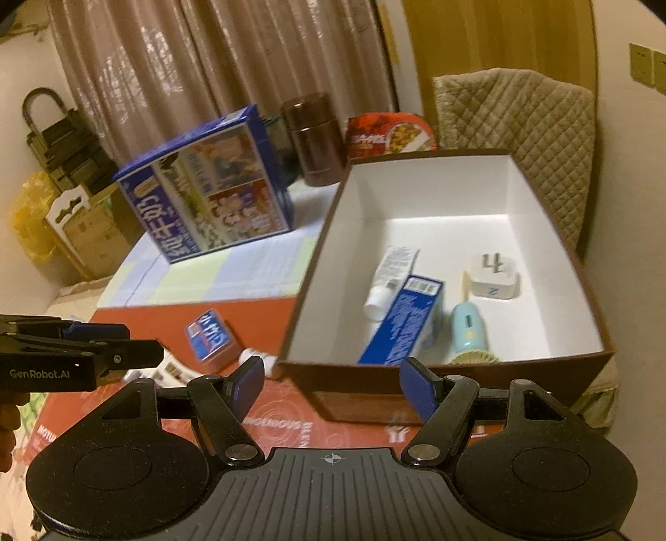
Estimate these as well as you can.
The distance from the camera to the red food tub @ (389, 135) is 56.5 centimetres.
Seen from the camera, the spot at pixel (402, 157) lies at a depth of 41.7 centimetres.
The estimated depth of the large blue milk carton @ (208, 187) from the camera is 47.4 centimetres.
